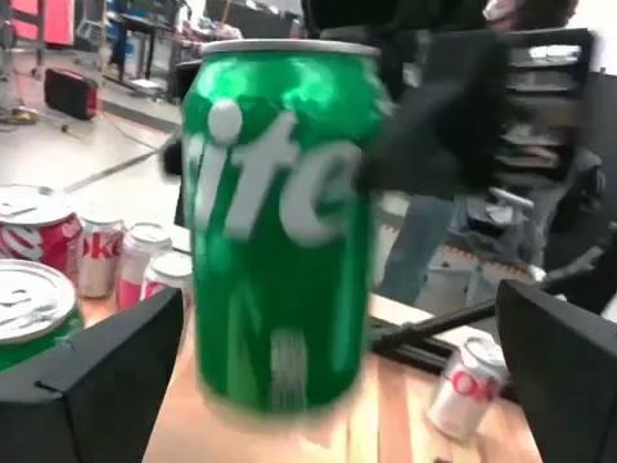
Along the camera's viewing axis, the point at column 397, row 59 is 18.8 centimeters out.
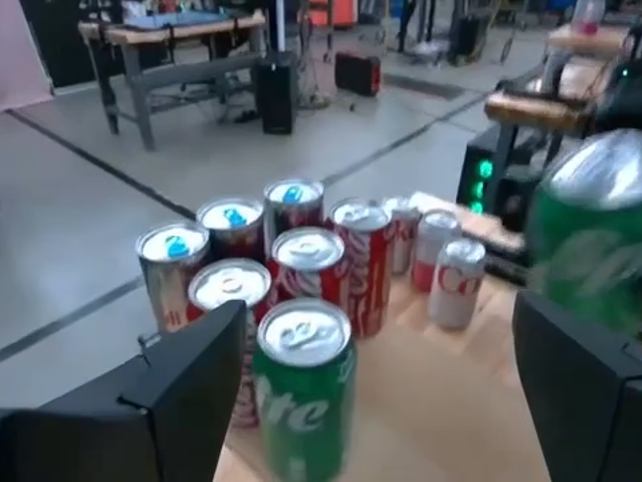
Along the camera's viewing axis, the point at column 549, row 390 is 8.7 centimeters out.
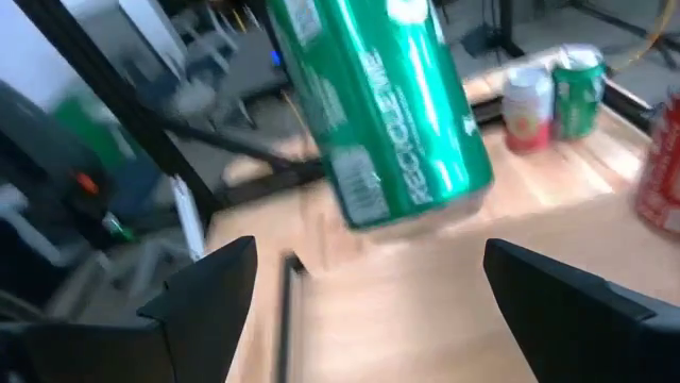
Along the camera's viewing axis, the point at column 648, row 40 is 197.6 centimeters out.
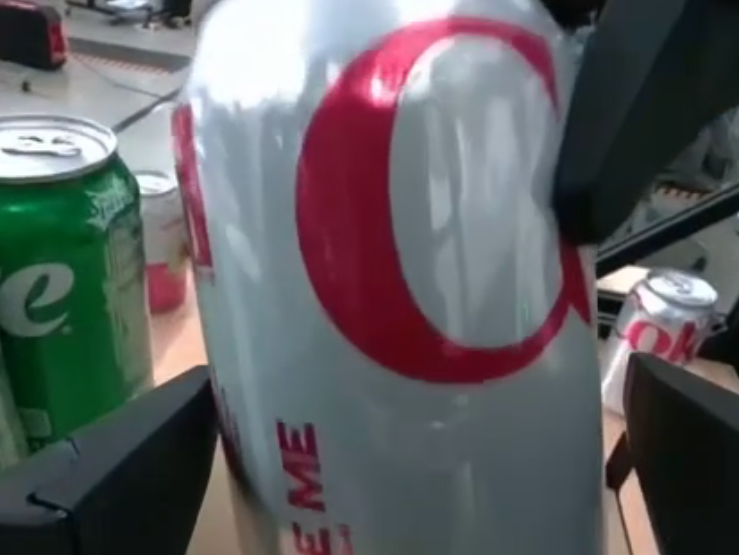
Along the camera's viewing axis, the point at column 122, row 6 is 496.8 centimeters out.
